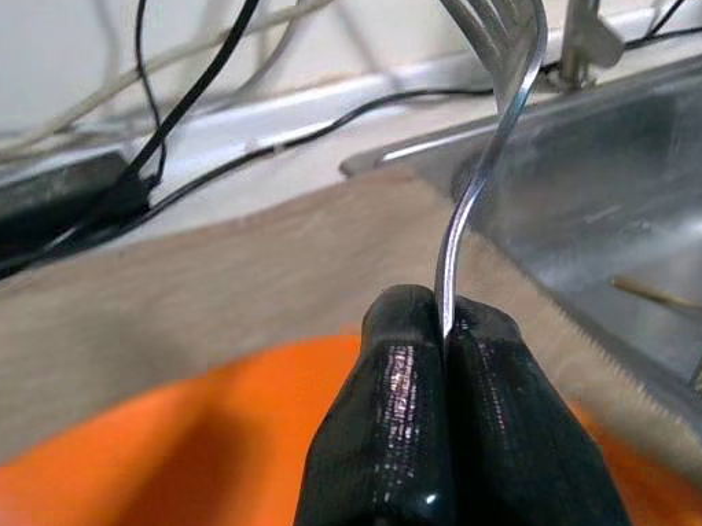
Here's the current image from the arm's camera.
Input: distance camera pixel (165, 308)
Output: ~304 millimeters
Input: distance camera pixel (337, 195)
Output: ~375 millimeters
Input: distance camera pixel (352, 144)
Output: ~455 millimeters
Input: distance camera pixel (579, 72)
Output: ~499 millimeters
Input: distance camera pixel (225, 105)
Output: ~449 millimeters
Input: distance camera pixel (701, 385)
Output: ~443 millimeters
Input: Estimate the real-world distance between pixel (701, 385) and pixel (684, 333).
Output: ~70 millimeters
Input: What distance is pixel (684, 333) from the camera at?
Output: ~499 millimeters
